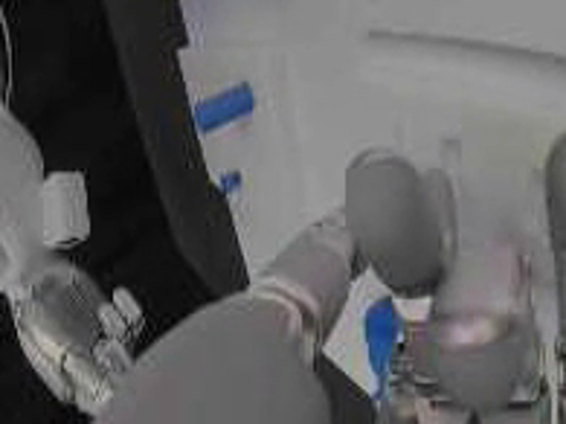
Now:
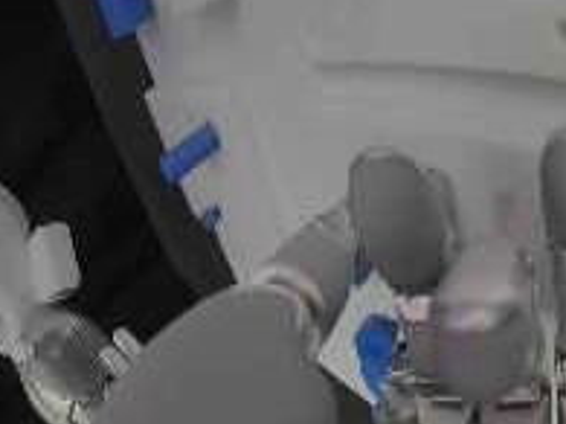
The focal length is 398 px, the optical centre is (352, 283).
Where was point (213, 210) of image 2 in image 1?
[231, 177]
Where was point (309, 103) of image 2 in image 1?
[354, 71]
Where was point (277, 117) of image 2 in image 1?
[317, 84]
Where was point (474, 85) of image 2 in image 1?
[521, 68]
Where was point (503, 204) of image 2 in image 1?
[538, 182]
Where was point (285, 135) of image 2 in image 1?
[323, 102]
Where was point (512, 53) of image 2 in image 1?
[562, 39]
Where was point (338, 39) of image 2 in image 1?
[396, 9]
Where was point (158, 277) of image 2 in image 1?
[154, 254]
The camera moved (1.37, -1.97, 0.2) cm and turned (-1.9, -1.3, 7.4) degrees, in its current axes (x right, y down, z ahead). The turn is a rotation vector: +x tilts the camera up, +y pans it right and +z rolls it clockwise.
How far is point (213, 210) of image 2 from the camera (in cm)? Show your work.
Match in image 1: (231, 177)
Lens distortion: too large to triangulate
Depth by eye ≈ 29.4 cm
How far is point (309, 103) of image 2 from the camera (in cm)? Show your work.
Match in image 1: (354, 71)
Lens distortion: too large to triangulate
Depth by eye ≈ 17.2 cm
